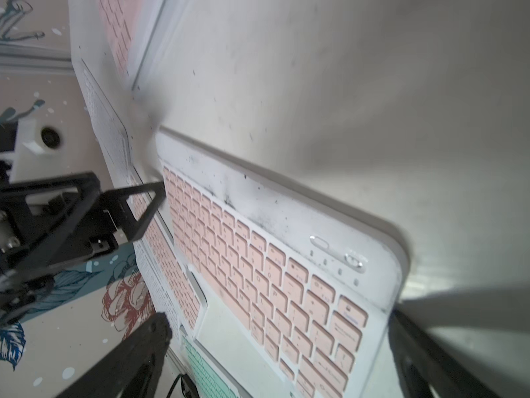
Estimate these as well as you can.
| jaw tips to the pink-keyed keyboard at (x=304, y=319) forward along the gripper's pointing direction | 3 cm. |
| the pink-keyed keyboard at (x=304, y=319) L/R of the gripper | Right. |
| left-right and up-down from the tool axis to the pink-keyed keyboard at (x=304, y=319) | Right: 2 cm, down: 3 cm. |
